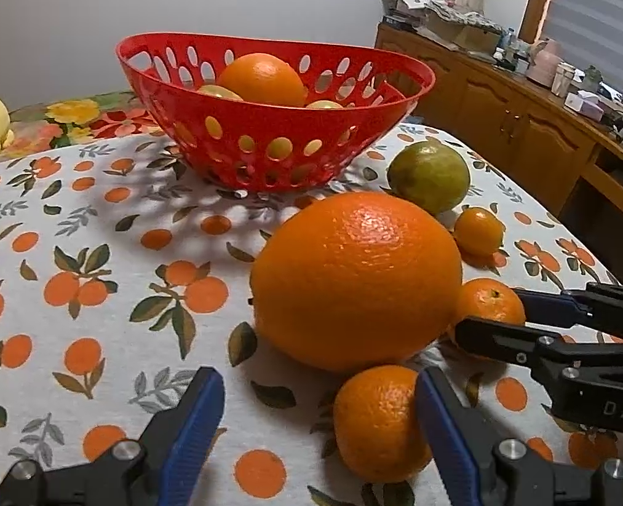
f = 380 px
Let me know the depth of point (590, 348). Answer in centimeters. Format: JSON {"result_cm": 12.1}
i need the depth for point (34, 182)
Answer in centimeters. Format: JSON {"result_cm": 26.1}
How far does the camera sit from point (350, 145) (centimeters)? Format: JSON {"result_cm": 23.8}
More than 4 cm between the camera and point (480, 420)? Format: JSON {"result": true}
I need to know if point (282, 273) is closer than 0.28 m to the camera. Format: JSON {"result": true}
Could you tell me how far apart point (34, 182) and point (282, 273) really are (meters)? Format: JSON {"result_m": 0.270}
